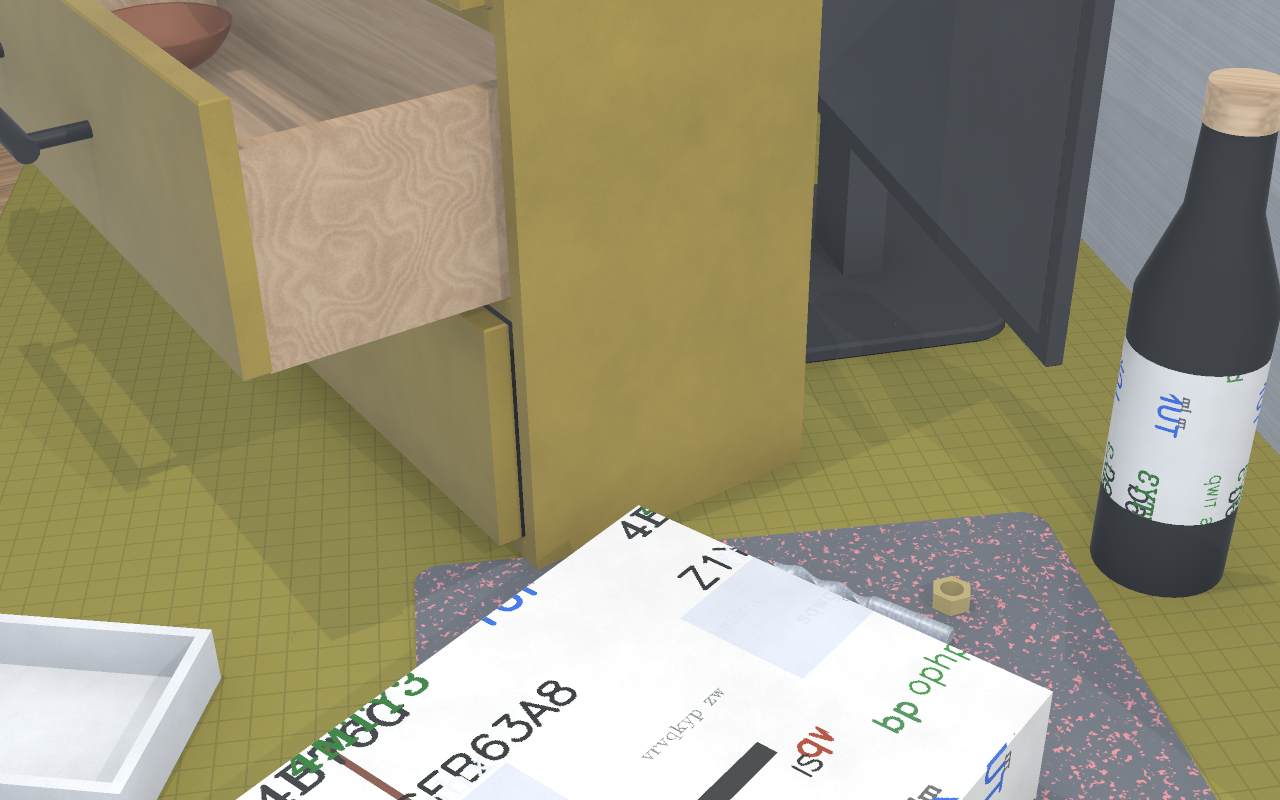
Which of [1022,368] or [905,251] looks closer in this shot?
[1022,368]

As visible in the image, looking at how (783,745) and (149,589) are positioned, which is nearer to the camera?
(783,745)

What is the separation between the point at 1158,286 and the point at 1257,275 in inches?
1.50

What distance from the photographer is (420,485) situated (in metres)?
0.795

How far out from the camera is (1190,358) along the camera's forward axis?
2.133ft

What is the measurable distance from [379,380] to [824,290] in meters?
0.293

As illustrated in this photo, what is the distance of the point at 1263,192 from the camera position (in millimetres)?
628

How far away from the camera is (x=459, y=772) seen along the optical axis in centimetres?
53.8

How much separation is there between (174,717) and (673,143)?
1.016 feet

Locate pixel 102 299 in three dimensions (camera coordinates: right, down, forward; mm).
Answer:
(-330, -62, 973)

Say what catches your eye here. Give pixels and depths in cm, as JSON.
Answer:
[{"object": "monitor", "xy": [959, 164], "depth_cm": 74.5}, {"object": "nut", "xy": [951, 596], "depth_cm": 69.8}]

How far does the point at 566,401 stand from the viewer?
27.47 inches

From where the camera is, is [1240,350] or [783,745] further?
[1240,350]

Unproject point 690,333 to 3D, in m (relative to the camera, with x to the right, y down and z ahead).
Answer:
(0.023, -0.030, 0.724)

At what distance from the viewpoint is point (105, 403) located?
86.7 centimetres

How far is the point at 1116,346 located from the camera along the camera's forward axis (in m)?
0.907

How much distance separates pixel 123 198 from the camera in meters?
0.677

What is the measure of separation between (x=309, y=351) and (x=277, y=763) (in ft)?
0.538
